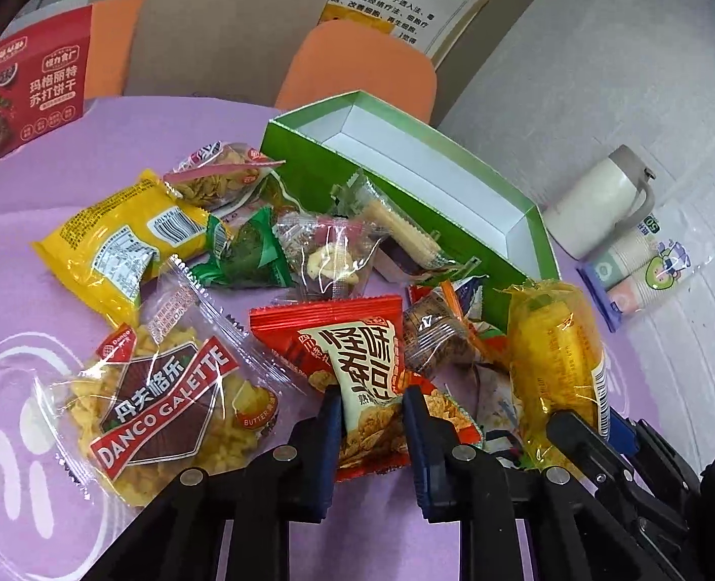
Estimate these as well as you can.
Length of the straight line joining the surface at x=614, y=290 and the surface at x=210, y=287? It comes to 59.5 centimetres.
depth from camera for the surface at x=614, y=290 The depth is 41.7 centimetres.
How much more remote from the camera is the surface at x=326, y=222 than the surface at x=306, y=368? My estimate is 4.0 centimetres.
Looking at this photo, what's the depth of the surface at x=355, y=163? Maybe 19.3 centimetres.
Determine whether the surface at x=210, y=287 or the surface at x=598, y=361 is closer to the camera. The surface at x=598, y=361, by the look of it.
Quick one: depth of the surface at x=591, y=252? I'd say 49.0 centimetres.
